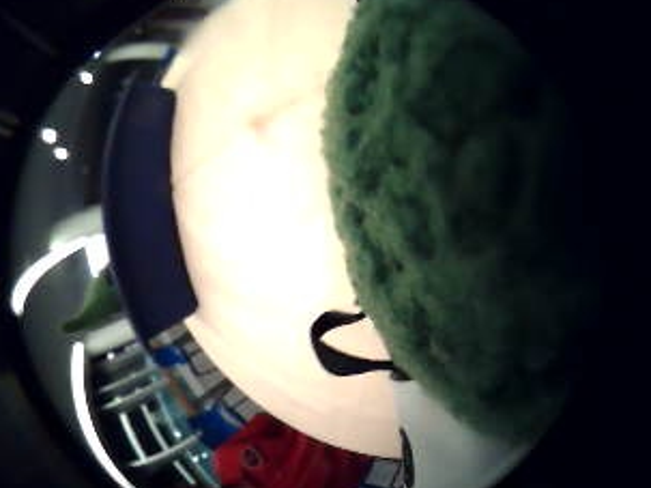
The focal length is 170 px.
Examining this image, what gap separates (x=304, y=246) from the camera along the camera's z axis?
9.0 centimetres

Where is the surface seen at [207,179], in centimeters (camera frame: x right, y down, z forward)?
(-10.3, -5.8, 11.7)

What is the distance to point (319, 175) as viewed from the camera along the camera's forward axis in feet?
0.254

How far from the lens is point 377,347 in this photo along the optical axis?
85 mm

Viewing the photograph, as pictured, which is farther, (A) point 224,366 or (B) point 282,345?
(A) point 224,366

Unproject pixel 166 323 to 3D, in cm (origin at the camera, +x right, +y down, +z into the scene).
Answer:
(-18.1, 10.3, 12.9)

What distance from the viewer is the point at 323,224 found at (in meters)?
0.083

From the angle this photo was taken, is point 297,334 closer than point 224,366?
Yes

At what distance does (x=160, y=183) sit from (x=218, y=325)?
19.8cm

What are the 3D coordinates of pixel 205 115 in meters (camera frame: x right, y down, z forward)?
(-0.108, -0.125, 0.102)

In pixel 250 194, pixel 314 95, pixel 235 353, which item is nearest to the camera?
pixel 314 95

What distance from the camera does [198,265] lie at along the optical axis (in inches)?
6.18

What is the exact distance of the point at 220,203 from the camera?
0.375 ft

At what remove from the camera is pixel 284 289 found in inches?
4.11

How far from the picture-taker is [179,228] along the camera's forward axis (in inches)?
6.17

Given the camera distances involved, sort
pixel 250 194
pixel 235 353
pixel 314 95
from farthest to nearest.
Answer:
1. pixel 235 353
2. pixel 250 194
3. pixel 314 95

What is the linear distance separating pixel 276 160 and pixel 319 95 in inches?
1.68

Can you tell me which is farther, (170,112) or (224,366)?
(224,366)

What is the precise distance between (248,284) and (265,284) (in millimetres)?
20

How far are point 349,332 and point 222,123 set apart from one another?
0.575ft

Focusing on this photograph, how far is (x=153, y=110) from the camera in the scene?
0.309ft

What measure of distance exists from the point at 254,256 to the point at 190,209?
0.113m

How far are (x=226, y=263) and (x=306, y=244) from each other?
0.282 feet
